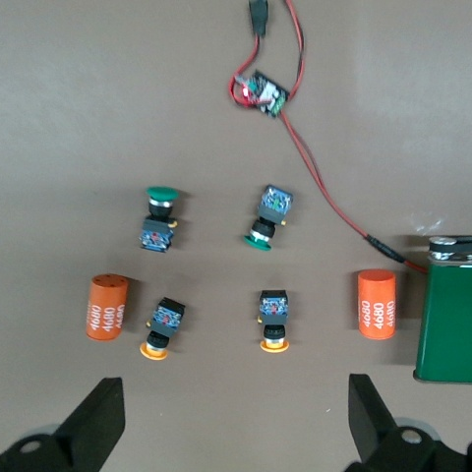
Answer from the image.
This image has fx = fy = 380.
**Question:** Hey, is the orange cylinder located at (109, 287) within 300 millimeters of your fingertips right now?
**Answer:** No.

